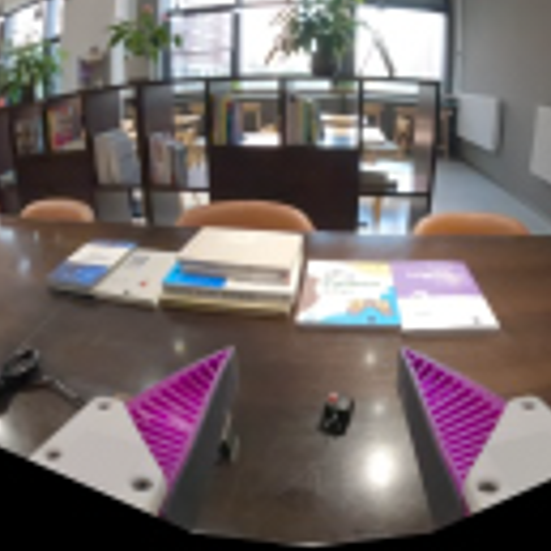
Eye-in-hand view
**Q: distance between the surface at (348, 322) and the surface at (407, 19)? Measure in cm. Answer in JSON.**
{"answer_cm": 626.0}

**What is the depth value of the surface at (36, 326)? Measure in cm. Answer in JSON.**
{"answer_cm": 67.7}

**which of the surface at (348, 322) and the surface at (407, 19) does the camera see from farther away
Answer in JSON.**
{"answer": "surface at (407, 19)"}

